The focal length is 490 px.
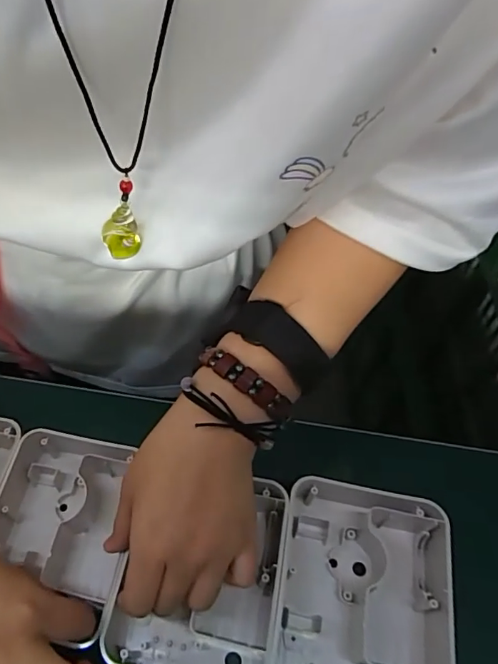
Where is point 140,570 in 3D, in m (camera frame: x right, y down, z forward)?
(-0.059, 0.127, 0.245)

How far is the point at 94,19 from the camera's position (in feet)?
0.531

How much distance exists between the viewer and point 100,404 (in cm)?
48.7

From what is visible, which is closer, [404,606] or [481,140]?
[481,140]

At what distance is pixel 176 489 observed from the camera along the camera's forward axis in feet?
0.829

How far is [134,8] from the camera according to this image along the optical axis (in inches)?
6.27

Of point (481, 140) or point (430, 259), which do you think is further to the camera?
point (430, 259)

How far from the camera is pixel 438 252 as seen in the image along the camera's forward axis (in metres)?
0.280

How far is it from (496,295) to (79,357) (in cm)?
46.6

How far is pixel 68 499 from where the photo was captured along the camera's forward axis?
0.341 metres

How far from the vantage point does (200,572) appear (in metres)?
0.260

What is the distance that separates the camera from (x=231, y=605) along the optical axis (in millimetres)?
317

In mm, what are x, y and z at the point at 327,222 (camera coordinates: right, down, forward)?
(39, -58, 275)

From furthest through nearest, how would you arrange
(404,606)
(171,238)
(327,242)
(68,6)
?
(404,606)
(327,242)
(171,238)
(68,6)

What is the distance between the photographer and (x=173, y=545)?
0.248 metres

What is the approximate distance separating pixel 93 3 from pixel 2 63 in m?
0.037

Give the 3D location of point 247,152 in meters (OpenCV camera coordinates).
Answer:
(-0.003, -0.070, 0.198)

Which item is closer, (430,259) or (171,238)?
(171,238)

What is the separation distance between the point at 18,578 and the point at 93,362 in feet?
0.655

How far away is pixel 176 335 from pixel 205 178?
184 mm

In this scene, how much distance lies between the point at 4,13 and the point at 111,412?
0.388 m

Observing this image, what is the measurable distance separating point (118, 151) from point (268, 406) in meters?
0.145

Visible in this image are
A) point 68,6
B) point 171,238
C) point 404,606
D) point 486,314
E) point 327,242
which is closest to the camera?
point 68,6
